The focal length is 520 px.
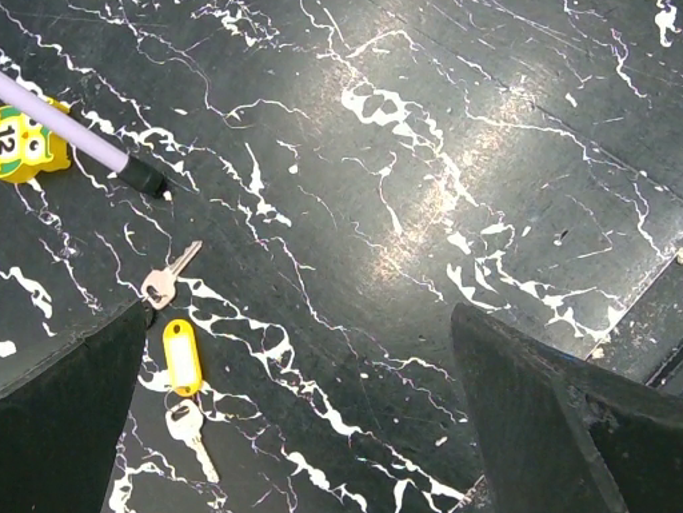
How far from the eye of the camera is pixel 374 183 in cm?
31.7

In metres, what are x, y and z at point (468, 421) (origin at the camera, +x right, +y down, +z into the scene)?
(0.069, 0.089, 0.289)

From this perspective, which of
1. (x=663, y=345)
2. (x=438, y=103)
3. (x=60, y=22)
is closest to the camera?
(x=663, y=345)

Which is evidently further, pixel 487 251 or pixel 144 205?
pixel 144 205

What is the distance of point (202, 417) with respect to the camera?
0.321 meters

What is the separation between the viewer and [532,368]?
0.318 ft

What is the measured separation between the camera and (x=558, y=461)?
0.088 meters

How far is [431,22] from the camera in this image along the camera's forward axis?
322 mm

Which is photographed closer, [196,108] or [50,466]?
[50,466]

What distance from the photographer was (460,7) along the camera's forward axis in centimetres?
31.9

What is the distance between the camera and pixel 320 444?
30.5 cm

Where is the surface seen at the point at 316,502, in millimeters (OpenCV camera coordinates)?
(-14, 142, 301)

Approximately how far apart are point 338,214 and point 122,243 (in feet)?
0.505

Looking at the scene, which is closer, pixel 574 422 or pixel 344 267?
pixel 574 422

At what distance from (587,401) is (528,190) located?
23.3 centimetres

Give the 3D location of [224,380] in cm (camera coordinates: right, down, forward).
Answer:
(-7.3, 7.7, 32.2)

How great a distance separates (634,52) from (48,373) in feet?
1.056

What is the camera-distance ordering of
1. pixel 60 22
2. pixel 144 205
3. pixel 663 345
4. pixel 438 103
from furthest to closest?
pixel 60 22, pixel 144 205, pixel 438 103, pixel 663 345

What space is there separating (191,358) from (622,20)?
1.045ft

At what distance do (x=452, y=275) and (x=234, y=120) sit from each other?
174mm

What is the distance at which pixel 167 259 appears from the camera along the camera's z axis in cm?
34.2

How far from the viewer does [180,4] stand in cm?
36.6

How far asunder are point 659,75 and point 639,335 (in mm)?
139
